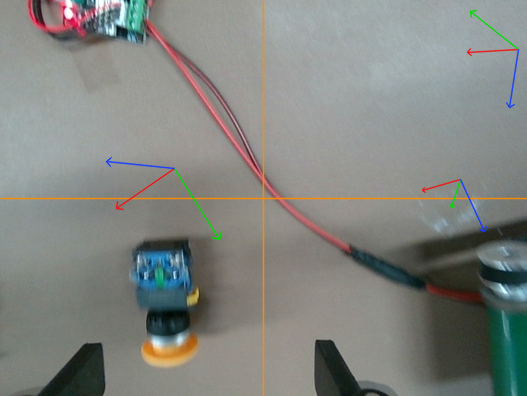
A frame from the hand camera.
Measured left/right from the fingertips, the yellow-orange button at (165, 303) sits 3.4 cm to the left.
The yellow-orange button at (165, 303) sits 22.9 cm from the camera.
